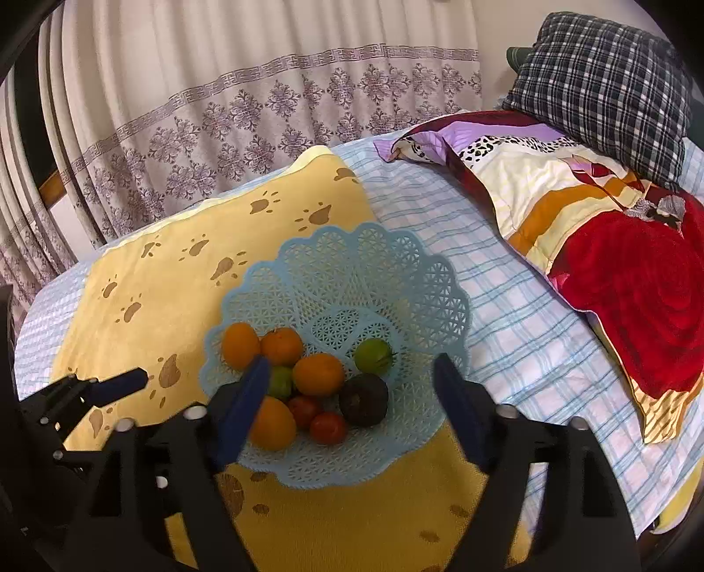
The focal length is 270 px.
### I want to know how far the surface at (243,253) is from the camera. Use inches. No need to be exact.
Its depth is about 15 inches.

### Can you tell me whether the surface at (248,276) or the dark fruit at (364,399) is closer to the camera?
The dark fruit at (364,399) is in front.

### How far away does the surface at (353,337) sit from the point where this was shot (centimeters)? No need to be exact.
That's 24 centimeters.

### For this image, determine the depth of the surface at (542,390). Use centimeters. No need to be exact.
16 centimeters, roughly.

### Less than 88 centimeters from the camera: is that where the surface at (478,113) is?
yes

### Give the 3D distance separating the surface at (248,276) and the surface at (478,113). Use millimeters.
It's about 515 millimeters.

